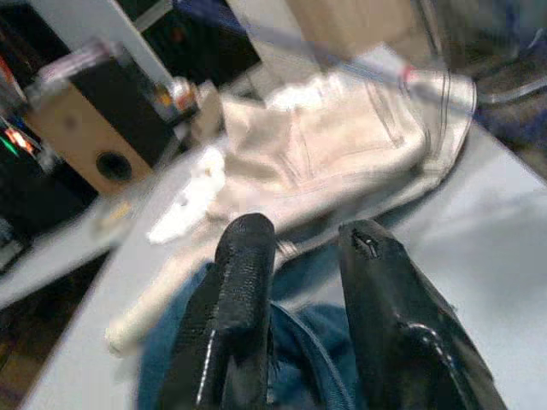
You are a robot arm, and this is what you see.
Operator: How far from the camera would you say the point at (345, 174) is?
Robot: 363 mm
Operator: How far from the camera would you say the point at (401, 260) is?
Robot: 72 mm
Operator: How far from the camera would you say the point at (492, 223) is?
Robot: 299 mm
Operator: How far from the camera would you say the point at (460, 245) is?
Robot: 301 mm
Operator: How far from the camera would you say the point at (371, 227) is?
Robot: 86 mm
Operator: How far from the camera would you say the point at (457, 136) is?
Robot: 384 mm
